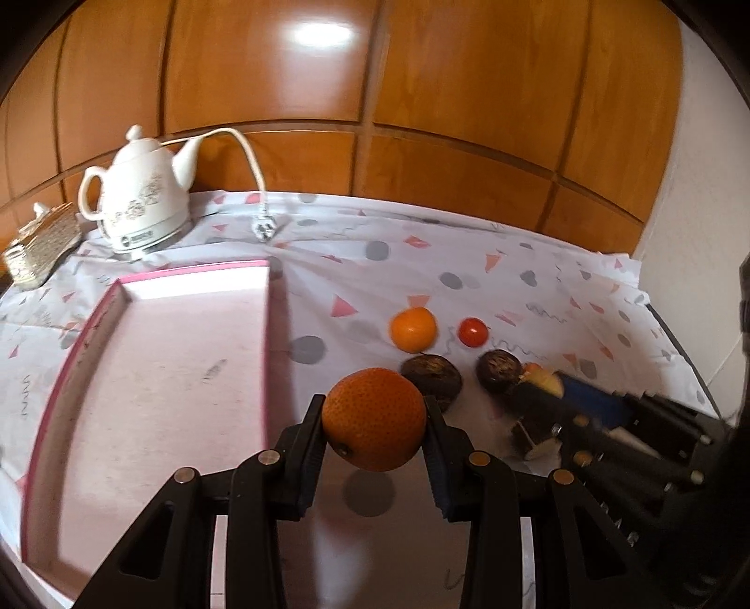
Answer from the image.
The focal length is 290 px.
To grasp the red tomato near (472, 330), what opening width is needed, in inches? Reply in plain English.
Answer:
The red tomato near (472, 330) measures 1.2 in across.
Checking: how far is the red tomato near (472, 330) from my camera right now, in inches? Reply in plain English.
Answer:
The camera's distance to the red tomato near (472, 330) comes out to 10.1 in.
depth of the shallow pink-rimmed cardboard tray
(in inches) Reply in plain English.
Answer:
The shallow pink-rimmed cardboard tray is at a depth of 6.7 in.
